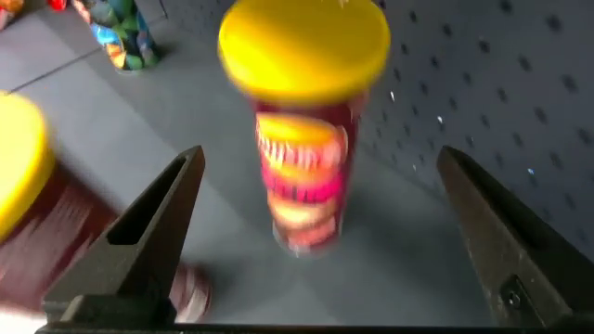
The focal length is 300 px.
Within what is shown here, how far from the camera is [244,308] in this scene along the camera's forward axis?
0.250 meters

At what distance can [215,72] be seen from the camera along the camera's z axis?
42.9cm

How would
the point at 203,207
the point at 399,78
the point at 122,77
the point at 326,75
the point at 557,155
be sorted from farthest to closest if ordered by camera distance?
the point at 122,77
the point at 203,207
the point at 399,78
the point at 557,155
the point at 326,75

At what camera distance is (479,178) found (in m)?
0.099

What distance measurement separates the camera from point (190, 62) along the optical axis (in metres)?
0.444

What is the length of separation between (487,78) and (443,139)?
0.066 m

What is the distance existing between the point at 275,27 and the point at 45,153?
0.302 feet

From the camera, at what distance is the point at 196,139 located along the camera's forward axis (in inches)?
14.25

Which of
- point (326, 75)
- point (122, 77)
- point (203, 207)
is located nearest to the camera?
point (326, 75)

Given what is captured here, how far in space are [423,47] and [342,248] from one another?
0.178 m

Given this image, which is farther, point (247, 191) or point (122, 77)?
point (122, 77)

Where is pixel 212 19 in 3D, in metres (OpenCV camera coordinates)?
(-0.114, -0.206, 0.416)

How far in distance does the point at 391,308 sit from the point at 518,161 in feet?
0.490

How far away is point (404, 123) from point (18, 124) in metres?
0.263

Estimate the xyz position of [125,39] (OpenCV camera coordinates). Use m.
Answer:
(-0.214, -0.163, 0.382)

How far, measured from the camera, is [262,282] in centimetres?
26.3

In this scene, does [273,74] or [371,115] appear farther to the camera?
[371,115]

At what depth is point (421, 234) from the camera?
0.283 metres

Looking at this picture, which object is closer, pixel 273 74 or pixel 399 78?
pixel 273 74

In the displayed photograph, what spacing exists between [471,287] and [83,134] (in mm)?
450

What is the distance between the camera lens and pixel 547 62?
0.175m

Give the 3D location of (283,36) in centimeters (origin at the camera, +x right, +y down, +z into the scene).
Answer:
(-0.5, -5.3, 12.1)

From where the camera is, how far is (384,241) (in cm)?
28.0
